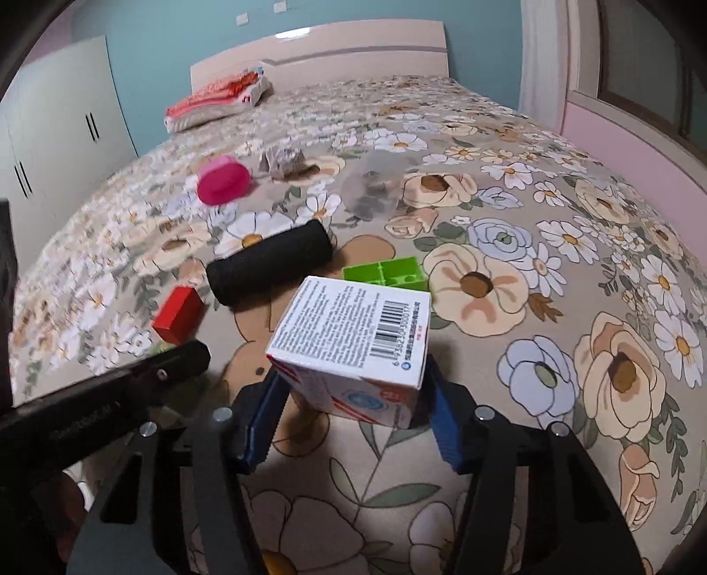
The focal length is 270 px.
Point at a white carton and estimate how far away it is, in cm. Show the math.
Pixel: (354, 341)
Edges: (271, 340), (426, 362)
Size in pixels = sqrt((426 - 271)**2 + (362 - 340)**2) = 157 px
True size ~ 5.2 cm
Distance from the camera = focal length * true size / size in pixels = 270 * 5.2 / 157 = 8.9 cm
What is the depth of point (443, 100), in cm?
69.9
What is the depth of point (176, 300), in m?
0.158
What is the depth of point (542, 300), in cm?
13.8
